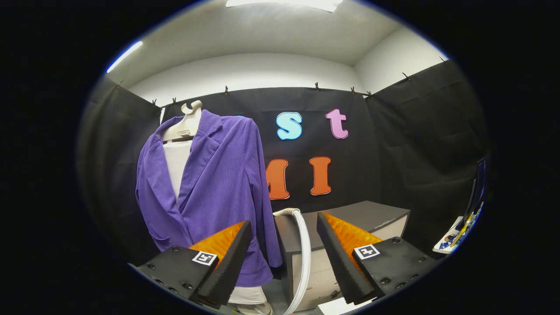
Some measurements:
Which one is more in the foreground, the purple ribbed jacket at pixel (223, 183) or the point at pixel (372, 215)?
The purple ribbed jacket
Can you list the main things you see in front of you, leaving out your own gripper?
Purple jacket, hanger, white hose, grey cabinet, colourful letters, black curtains
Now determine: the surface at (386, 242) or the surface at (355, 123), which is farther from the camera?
The surface at (355, 123)
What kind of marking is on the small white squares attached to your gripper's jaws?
Black, blocky marker patterns
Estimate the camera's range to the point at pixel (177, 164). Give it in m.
About 0.310 m
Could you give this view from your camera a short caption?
Purple jacket hanging before a black curtain with colourful letters
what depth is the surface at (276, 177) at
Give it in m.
About 0.970 m
